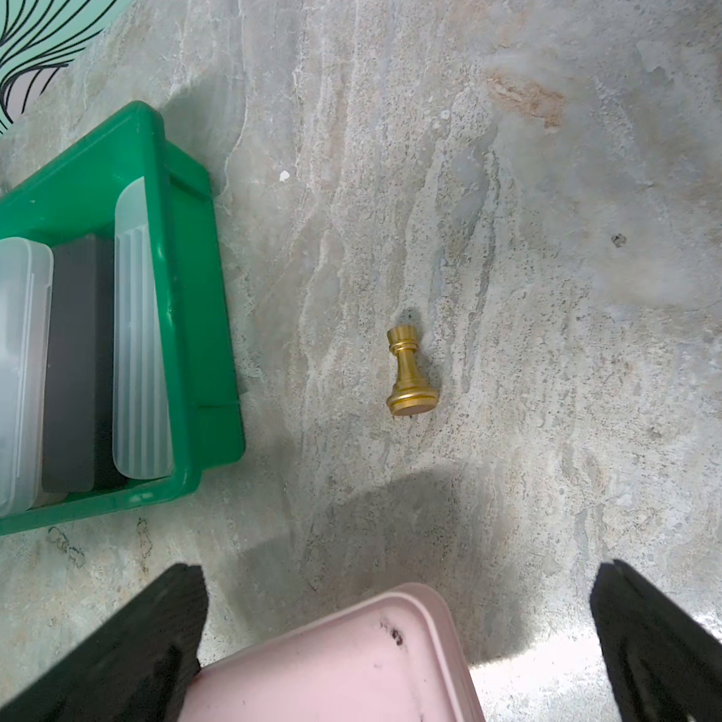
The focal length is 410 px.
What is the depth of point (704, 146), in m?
0.194
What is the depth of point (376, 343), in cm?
25.4
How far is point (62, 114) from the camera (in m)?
0.406
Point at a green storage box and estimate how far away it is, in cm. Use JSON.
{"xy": [59, 206], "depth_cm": 32.5}
